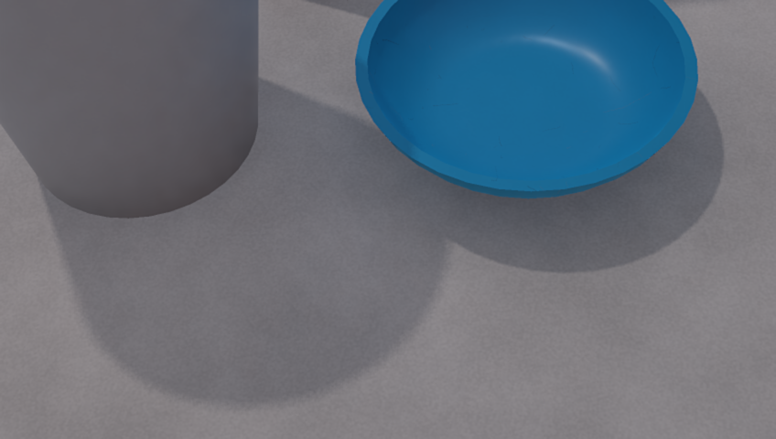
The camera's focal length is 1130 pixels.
(1) Is the bowl located at (527,89) more than 30 inches from where the picture was taken? True or false?
Solution: false
(2) point (443,375) further than 5 inches from cam
True or false?
Solution: true
(3) What's the camera depth reading for point (343,341)?
Solution: Close to 9.8 inches.
(4) How far off is point (580,26) from whoever took this picture?
Solution: Estimated at 11.7 inches.
(5) What is the true 3D distance from the bowl located at (527,89) to point (580,26)?
Solution: About 1.0 inches, straight-line.
(6) Along the viewing direction, how far away is point (627,149)?
Solution: 10.6 inches.
(7) What distance separates point (576,272) from the camera?
Solution: Depth: 10.2 inches.
